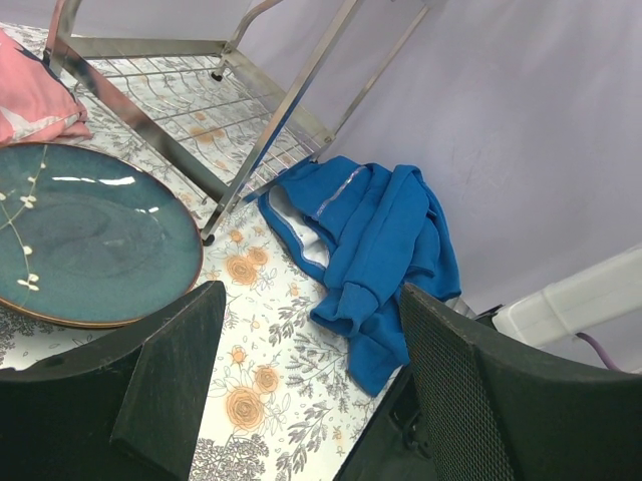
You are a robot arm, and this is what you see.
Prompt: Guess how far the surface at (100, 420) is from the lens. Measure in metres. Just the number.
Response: 0.065

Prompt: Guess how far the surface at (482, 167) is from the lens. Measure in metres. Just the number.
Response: 0.700

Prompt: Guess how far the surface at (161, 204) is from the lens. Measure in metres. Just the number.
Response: 0.435

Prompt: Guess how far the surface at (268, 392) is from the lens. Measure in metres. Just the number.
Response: 0.399

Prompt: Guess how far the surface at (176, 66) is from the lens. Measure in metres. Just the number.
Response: 0.717

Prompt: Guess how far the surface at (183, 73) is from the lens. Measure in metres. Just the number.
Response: 0.724

